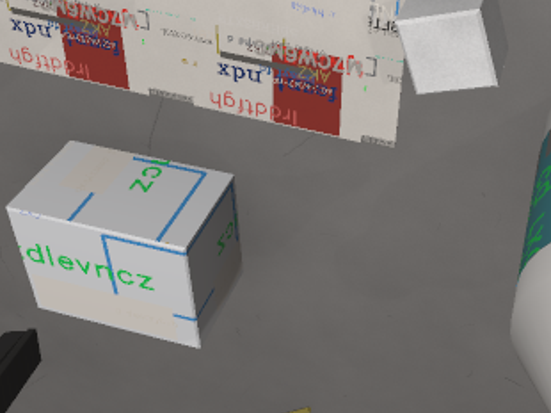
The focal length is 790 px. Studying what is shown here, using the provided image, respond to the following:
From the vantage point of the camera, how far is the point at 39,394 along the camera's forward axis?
1.587ft

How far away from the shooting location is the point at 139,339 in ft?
1.351

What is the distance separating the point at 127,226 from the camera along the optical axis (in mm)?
293

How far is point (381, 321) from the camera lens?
0.339 meters

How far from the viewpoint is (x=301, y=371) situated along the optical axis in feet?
1.254

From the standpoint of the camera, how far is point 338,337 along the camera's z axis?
1.169ft

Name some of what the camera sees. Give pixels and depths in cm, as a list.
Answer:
- box (130,241): 29.1 cm
- cube (454,36): 21.2 cm
